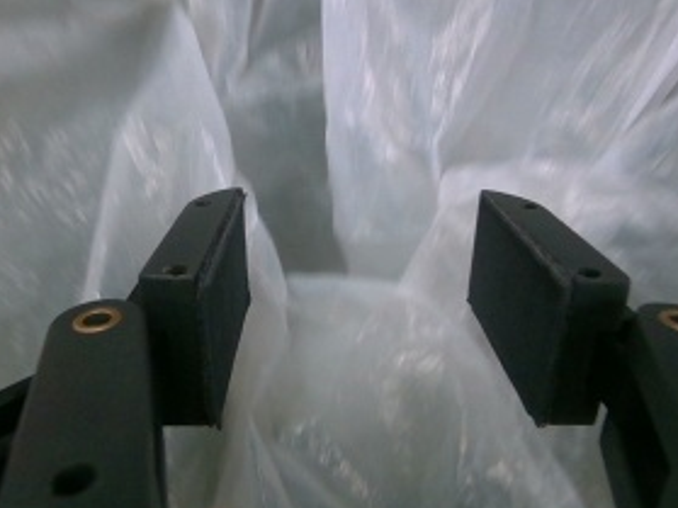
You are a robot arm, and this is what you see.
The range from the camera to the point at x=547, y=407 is 7.9cm.
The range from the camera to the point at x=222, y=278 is 8.4cm.
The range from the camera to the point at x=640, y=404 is 6.7cm.
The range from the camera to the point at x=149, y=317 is 7.5cm.
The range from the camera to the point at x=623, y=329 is 7.5cm.
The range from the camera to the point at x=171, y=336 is 7.5cm.
